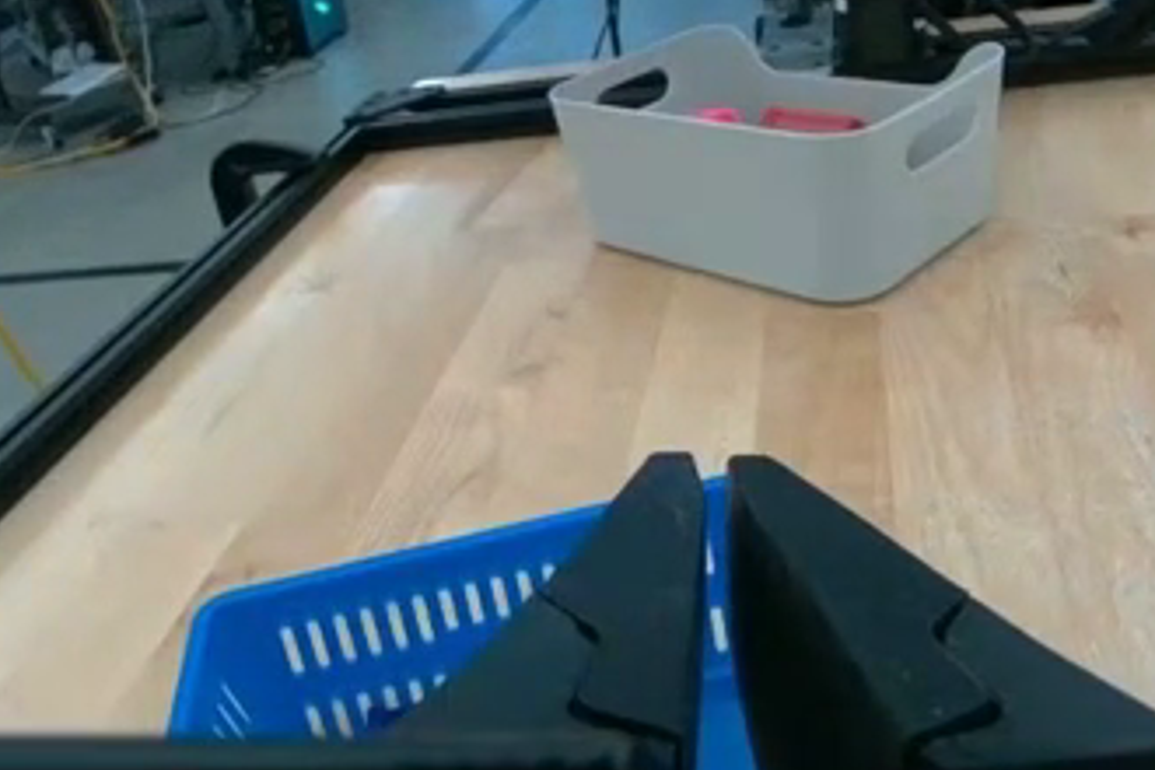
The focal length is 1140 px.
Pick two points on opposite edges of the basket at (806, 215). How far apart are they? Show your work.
Physical span ≈ 20.8 cm
Opposite edges: (568, 152), (994, 180)
Apparent span = √((994 − 568)² + (180 − 152)²) = 427 px
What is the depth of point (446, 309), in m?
0.569
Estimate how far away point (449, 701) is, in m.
0.062
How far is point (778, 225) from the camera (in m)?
0.503
